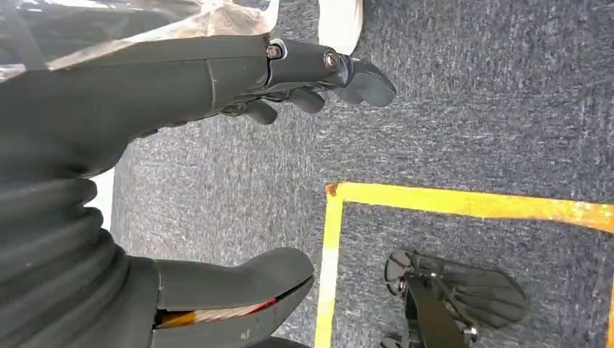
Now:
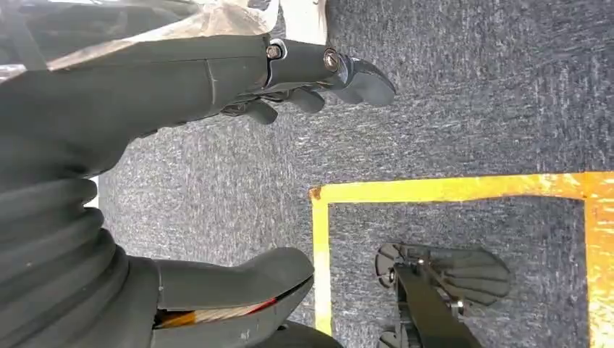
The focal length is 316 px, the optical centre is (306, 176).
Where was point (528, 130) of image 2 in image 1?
[566, 153]
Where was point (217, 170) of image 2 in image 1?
[234, 153]
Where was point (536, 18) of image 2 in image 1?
[594, 32]
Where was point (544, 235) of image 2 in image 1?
[568, 264]
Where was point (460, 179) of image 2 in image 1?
[485, 195]
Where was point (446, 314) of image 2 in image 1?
[459, 340]
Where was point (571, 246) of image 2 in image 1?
[597, 280]
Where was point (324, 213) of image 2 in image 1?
[338, 210]
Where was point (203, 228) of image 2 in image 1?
[215, 208]
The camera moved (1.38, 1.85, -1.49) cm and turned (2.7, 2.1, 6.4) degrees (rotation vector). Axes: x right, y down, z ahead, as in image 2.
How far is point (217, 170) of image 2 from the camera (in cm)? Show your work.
Same point in image 1: (234, 153)
Lens distortion: small
Corrected for the turn = (234, 153) rotated by (-2.7, -2.1, -6.4) degrees = (221, 177)
Parallax in y = 177 - 170 = 7 px, too small to triangulate
Estimated depth ≈ 90.4 cm
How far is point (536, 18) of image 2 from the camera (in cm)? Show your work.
Same point in image 1: (594, 32)
Lens distortion: small
Corrected for the turn = (594, 32) rotated by (-2.7, -2.1, -6.4) degrees = (552, 25)
Parallax in x = 552 - 536 = 16 px
Pixels from centre = 552 - 306 = 246 px
Depth = (focal length × move right - pixels from centre × move ahead) / parallax = (316 × 1.38 - 246 × (-1.49)) / 16 = (436.08 - (-366.54)) / 16 = 802.62 / 16 = 50.2 cm
